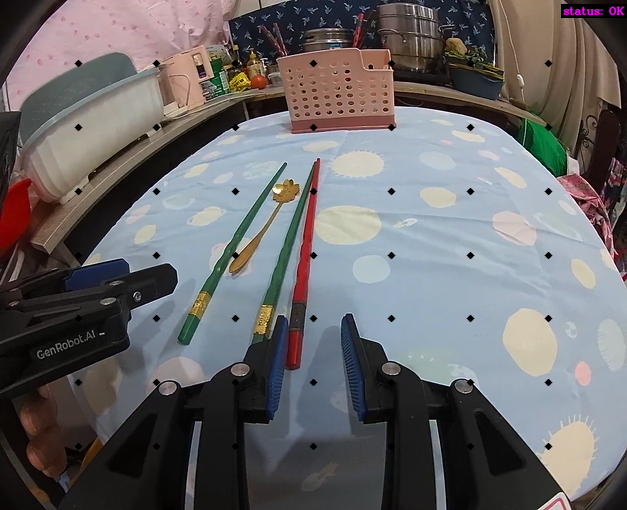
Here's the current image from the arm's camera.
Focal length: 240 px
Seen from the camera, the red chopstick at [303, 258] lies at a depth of 16.8 cm.
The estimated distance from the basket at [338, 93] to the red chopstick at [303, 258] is 31.1 cm.
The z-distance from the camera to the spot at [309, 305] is 14.4 cm.
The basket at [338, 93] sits 31.9 cm from the camera.
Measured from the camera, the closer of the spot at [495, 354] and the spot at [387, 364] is the spot at [387, 364].
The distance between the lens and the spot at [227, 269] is 17.6 cm.
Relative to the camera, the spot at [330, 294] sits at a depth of 14.7 cm.
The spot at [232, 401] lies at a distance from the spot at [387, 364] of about 5.4 cm.
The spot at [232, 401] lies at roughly 6.2 cm from the camera.
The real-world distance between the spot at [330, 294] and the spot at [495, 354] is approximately 10.6 cm.
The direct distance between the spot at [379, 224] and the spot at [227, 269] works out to 12.2 cm.
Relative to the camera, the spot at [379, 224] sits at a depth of 18.5 cm.
